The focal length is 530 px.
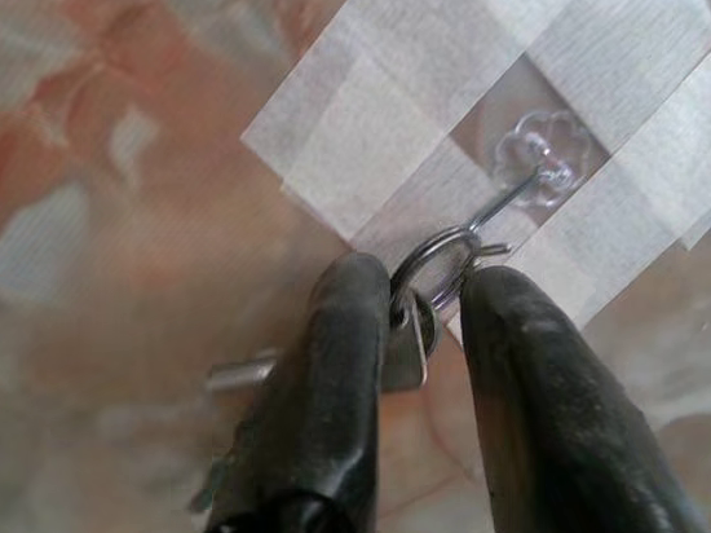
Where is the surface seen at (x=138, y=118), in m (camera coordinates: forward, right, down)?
(0.107, -0.044, -0.030)

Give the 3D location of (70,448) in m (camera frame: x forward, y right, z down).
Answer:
(0.146, -0.078, 0.049)

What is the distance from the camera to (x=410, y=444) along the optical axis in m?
0.156

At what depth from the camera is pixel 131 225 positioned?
117mm

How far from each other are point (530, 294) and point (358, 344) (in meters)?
0.039

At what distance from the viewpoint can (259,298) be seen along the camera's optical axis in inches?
5.08

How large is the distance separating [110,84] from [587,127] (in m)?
0.104

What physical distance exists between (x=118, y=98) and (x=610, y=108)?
107 mm

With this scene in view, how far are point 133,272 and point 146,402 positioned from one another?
3.9 cm

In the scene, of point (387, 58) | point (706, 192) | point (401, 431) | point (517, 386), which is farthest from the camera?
point (401, 431)

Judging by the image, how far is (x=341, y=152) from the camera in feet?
0.375

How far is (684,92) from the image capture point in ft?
0.382

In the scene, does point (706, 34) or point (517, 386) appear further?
point (706, 34)

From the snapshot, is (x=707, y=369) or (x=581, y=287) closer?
(x=581, y=287)

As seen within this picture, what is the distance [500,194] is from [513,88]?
0.025 meters

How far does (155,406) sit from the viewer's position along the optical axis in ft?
0.465

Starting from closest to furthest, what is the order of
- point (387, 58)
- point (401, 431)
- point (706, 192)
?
point (387, 58), point (706, 192), point (401, 431)

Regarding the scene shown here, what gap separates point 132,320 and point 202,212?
0.034 m

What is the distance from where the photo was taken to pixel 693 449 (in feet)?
0.588

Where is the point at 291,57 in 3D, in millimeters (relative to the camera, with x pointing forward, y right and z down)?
(105, -13, -43)

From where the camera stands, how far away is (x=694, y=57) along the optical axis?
113 millimetres

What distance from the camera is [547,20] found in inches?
4.16

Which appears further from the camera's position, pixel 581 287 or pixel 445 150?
pixel 581 287
